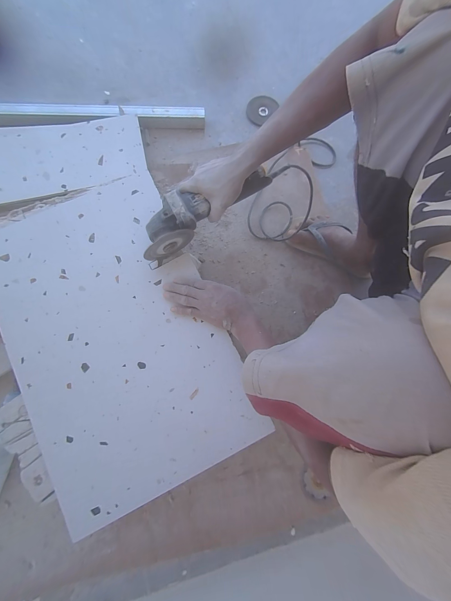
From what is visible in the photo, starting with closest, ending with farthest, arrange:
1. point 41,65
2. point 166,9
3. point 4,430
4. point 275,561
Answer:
point 4,430, point 275,561, point 41,65, point 166,9

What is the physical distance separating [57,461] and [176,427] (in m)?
0.222

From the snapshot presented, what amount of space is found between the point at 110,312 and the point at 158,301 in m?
0.096

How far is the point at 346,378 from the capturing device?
167mm

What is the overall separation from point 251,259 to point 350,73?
38.8cm

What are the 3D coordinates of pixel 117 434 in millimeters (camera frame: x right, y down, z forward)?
(-200, 240, 415)

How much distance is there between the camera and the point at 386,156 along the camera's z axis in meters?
0.268

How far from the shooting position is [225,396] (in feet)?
1.458

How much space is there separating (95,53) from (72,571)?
4.227ft

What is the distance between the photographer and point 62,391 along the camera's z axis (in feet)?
1.345

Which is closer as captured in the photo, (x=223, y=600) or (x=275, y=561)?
(x=223, y=600)

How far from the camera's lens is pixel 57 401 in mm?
408

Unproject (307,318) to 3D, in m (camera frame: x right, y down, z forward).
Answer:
(0.199, 0.041, 0.591)

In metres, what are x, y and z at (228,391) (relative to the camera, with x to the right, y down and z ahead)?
(0.001, 0.169, 0.447)

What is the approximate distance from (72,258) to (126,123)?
39.1 centimetres

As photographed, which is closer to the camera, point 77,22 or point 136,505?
point 136,505

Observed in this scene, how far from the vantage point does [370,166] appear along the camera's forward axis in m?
0.295

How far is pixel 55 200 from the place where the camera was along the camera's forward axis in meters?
0.459

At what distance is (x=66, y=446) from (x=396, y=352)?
519mm

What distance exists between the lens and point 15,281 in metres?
0.419

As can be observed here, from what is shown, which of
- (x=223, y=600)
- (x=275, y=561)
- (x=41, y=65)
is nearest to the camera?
(x=223, y=600)

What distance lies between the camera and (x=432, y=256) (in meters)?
0.168

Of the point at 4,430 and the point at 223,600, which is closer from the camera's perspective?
the point at 4,430
